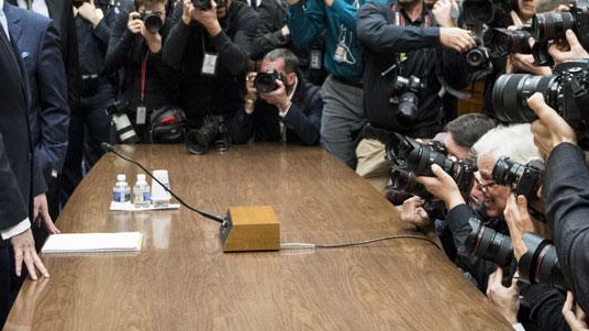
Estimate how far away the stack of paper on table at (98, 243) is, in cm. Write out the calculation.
Edge pixels: (44, 244), (142, 241)
Real size: about 24.4 cm
Size in the image = sqrt((142 - 44)^2 + (244 - 241)^2) = 98 px
Focal length: about 960 px
Distance from the camera = focal length * real size / size in the image = 960 * 24.4 / 98 = 239.0 cm
